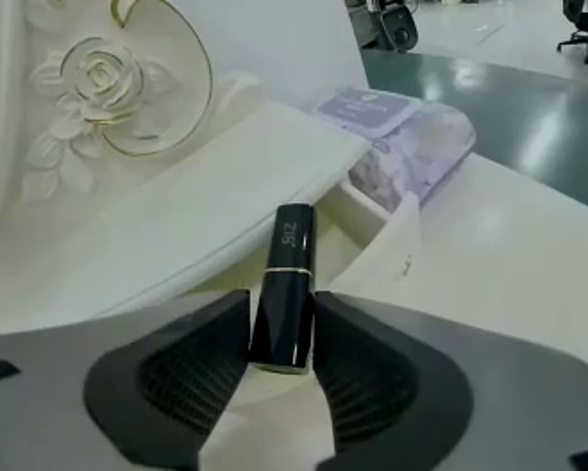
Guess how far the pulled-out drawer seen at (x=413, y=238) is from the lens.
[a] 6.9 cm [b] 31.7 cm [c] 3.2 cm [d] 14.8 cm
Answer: d
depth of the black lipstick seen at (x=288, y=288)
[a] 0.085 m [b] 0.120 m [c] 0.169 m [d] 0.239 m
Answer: b
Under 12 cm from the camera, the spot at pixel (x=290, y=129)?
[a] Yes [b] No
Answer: b
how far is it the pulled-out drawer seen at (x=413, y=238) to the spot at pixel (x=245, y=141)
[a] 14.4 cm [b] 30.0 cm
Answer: a
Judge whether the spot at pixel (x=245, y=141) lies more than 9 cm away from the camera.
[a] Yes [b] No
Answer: a
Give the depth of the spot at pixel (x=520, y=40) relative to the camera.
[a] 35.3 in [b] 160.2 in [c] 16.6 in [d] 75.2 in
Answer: d
